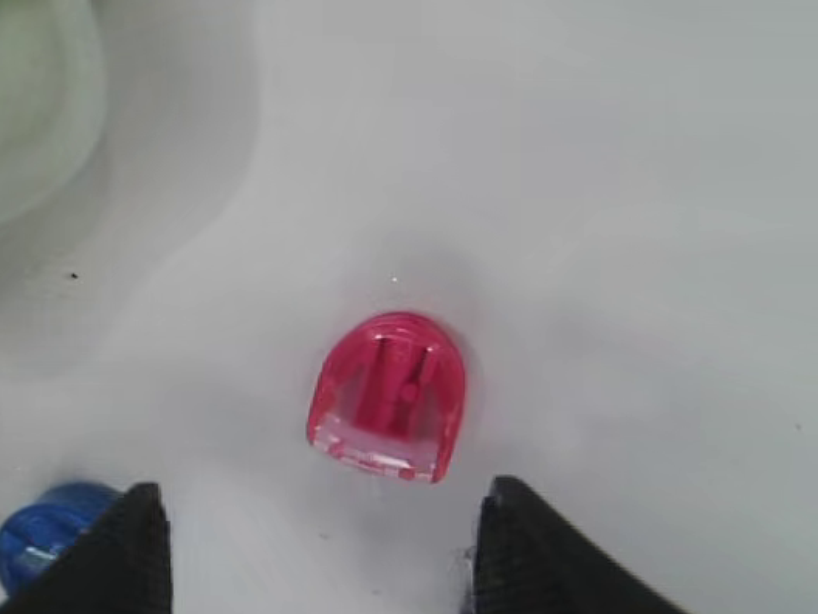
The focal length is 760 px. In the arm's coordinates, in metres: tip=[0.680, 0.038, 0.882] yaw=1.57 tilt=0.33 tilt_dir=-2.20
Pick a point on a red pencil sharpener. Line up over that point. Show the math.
Red pencil sharpener: at (388, 394)
Spot straight below the gripper: (385, 384)
Gap right in the image ≈ 0.001 m
Gap up in the image ≈ -0.002 m
Image right, in the arm's axes = (cos(yaw), sin(yaw)) = (cos(1.57), sin(1.57)) = (0.001, 1.000)
Image up, in the arm's axes = (-sin(yaw), cos(yaw)) = (-1.000, 0.001)
Move = gap right × image right + gap up × image up = 0.001 × (0.001, 1.000) + (-0.002) × (-1.000, 0.001) = (0.002, 0.001) m
Goal = tip + move = (0.680, 0.038) + (0.002, 0.001) = (0.682, 0.039) m
Length of the move = √(0.002² + 0.001²) = 0.002 m
Lined up already (within 0.02 m)? 0.002 < 0.02, so yes
